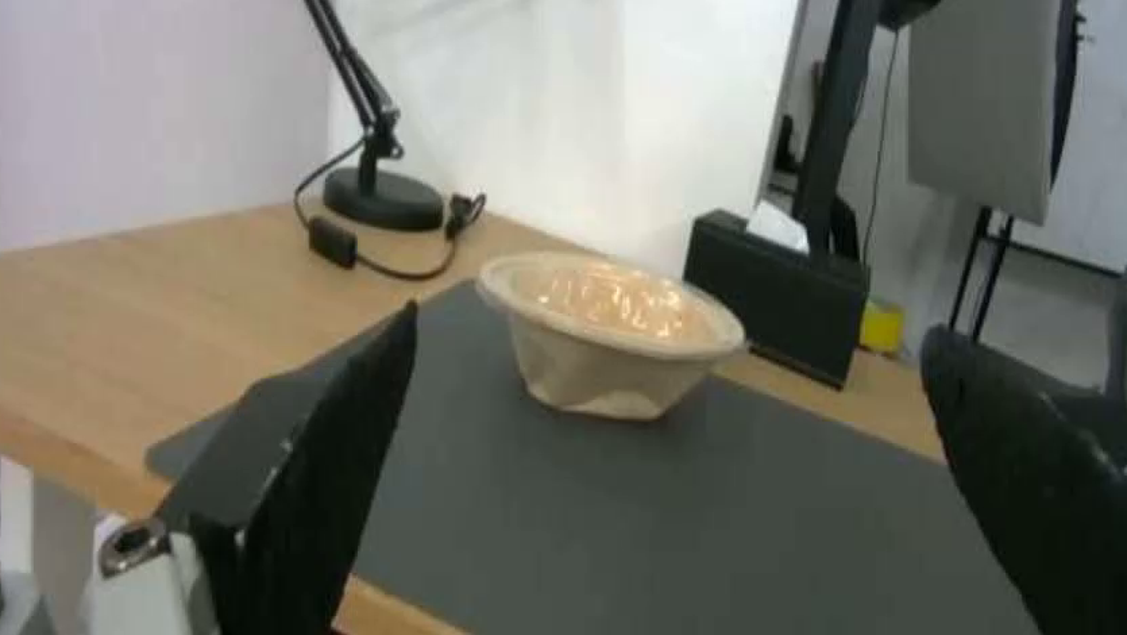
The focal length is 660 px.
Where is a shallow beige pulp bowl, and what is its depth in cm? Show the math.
Position in the image: (614, 341)
Edges: (509, 321), (725, 357)
Size in the image = √((725 - 509)² + (357 - 321)²) = 219 px
Physical size ≈ 16.0 cm
Distance = focal length · physical size / size in the image = 660 · 16.0 / 219 = 48.2 cm
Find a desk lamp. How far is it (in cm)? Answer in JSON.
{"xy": [381, 199], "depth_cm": 78.6}
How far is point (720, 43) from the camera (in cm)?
87.3
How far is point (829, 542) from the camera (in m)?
0.462
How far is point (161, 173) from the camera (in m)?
0.940
